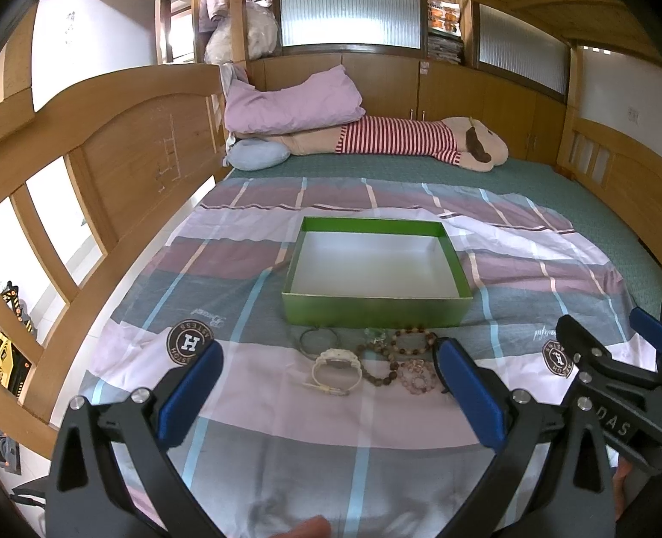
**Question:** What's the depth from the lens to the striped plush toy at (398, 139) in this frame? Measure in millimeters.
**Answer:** About 1006 millimeters

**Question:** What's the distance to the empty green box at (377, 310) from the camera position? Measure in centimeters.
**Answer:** About 36.5 centimeters

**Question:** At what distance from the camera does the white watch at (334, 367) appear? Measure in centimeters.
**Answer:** About 34.9 centimeters

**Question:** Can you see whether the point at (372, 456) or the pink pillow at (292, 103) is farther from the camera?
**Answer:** The pink pillow at (292, 103)

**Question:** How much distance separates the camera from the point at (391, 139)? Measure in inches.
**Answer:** About 39.6 inches

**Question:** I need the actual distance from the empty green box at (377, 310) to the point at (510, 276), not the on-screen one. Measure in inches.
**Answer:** About 13.1 inches

